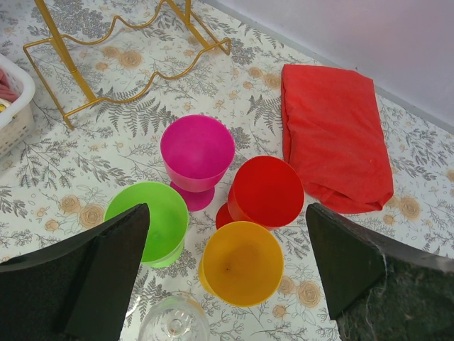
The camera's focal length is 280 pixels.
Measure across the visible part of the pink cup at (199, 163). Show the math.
True size ≈ 8.1 cm
Edges: (161, 143), (223, 175)
Size in pixels = √((223 − 161)² + (175 − 143)²) = 70 px
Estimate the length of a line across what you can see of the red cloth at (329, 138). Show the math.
True size ≈ 19.9 cm
Edges: (283, 140), (383, 136)
Size in pixels = √((383 − 283)² + (140 − 136)²) = 100 px
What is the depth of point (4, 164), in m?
0.434
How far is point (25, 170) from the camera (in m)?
0.436
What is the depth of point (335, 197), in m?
0.485
